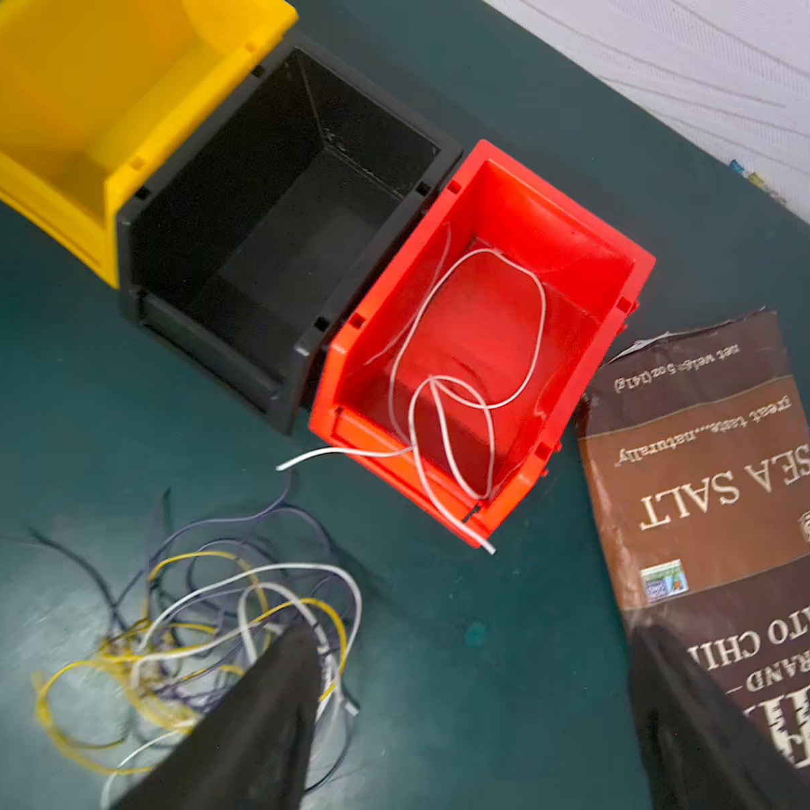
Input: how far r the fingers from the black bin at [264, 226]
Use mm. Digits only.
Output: 309
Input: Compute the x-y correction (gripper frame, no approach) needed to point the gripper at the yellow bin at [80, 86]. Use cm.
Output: left: 24.7 and up: 12.2
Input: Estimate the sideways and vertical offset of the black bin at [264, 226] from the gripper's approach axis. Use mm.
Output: left: 145 and up: 44
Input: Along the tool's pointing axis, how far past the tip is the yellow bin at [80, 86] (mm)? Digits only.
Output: 271
